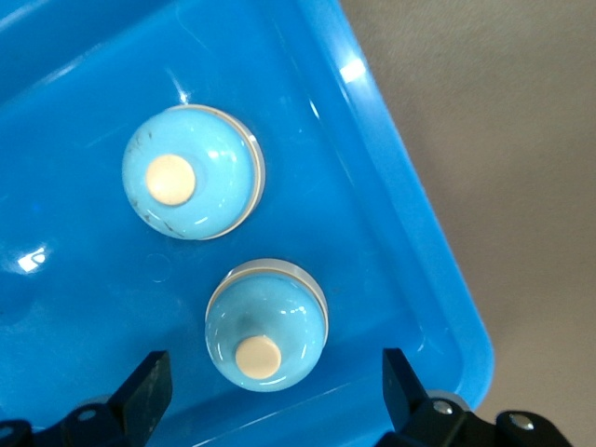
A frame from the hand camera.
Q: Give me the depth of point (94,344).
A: Close to 0.205 metres.
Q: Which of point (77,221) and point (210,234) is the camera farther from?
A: Point (77,221) is farther.
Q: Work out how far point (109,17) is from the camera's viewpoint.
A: It's roughly 0.161 metres from the lens.
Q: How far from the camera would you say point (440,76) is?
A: About 0.172 metres.
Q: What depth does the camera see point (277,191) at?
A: It's 0.184 metres away.
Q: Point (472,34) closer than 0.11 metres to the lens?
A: No
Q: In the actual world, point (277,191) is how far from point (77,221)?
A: approx 0.108 metres
